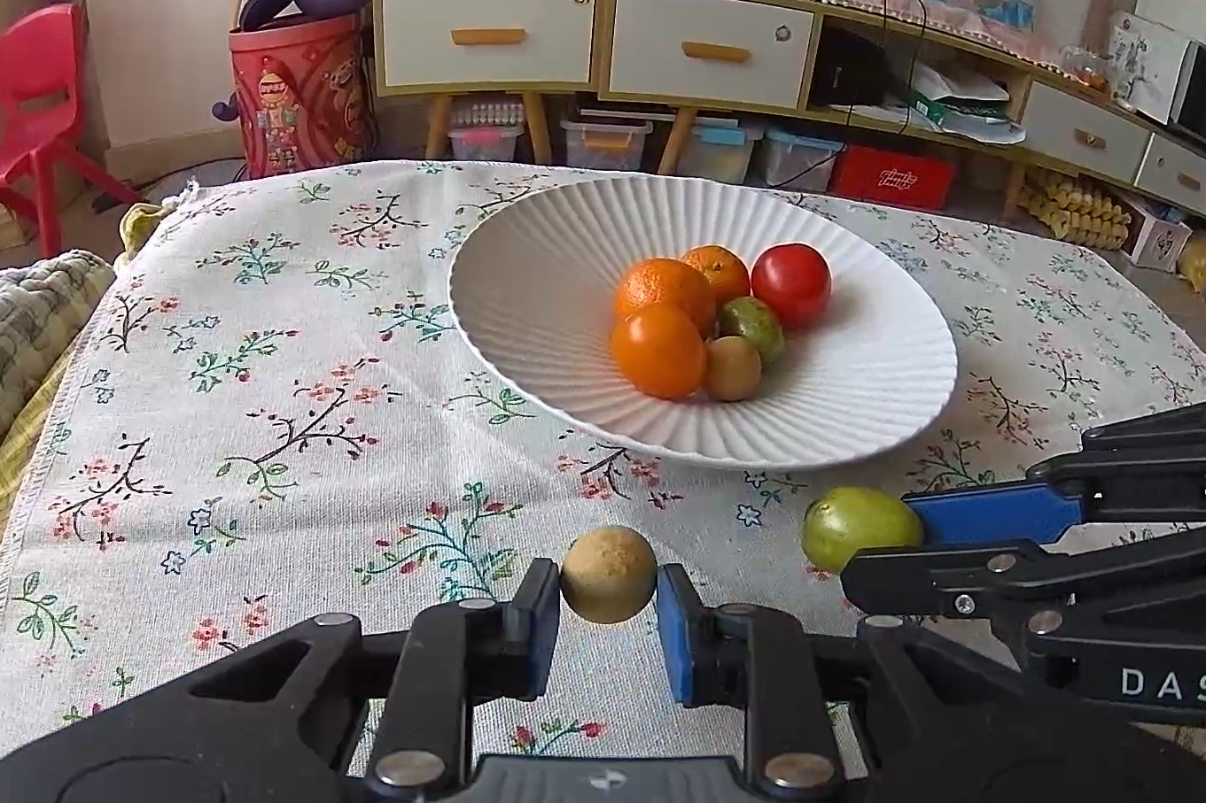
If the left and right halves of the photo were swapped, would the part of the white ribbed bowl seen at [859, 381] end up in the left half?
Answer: yes
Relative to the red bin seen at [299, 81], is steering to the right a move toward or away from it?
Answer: away from
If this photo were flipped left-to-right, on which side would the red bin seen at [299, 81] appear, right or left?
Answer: right
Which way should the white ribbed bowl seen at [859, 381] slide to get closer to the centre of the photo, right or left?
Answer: left
